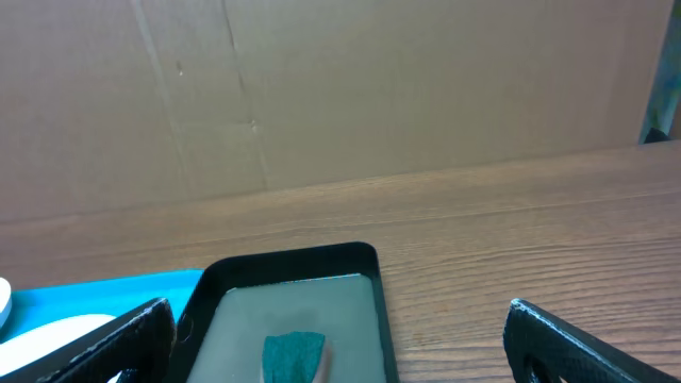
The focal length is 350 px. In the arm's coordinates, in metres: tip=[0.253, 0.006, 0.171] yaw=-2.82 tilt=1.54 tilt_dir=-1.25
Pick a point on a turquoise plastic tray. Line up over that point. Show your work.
Turquoise plastic tray: pixel (110, 297)
Spot straight below the gripper: below the picture
Error right in the picture ≈ -0.308 m
Error up in the picture ≈ 0.244 m
Picture right, in the arm's axes = (cos(yaw), sin(yaw)) = (cos(-2.82), sin(-2.82)) = (-0.949, -0.316)
Picture up, in the arm's axes = (-sin(yaw), cos(yaw)) = (0.316, -0.949)
Move = error right × picture right + error up × picture up = -0.308 × (-0.949, -0.316) + 0.244 × (0.316, -0.949) = (0.369, -0.134) m
Goal = tip + move = (0.253, 0.006) + (0.369, -0.134) = (0.622, -0.128) m
Distance to move = √(0.369² + (-0.134)²) = 0.393 m
Lined up before the move (within 0.02 m)? 0.393 ≥ 0.02, so no
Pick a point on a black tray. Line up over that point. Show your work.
Black tray: pixel (346, 259)
Spot straight below the gripper: below the picture
Error right in the picture ≈ -0.014 m
Error up in the picture ≈ 0.237 m
Picture right, in the arm's axes = (cos(yaw), sin(yaw)) = (cos(-2.82), sin(-2.82)) = (-0.949, -0.316)
Picture up, in the arm's axes = (-sin(yaw), cos(yaw)) = (0.316, -0.949)
Move = error right × picture right + error up × picture up = -0.014 × (-0.949, -0.316) + 0.237 × (0.316, -0.949) = (0.088, -0.220) m
Goal = tip + move = (0.253, 0.006) + (0.088, -0.220) = (0.341, -0.214) m
Distance to move = √(0.088² + (-0.220)²) = 0.237 m
Lined up before the move (within 0.02 m)? 0.237 ≥ 0.02, so no
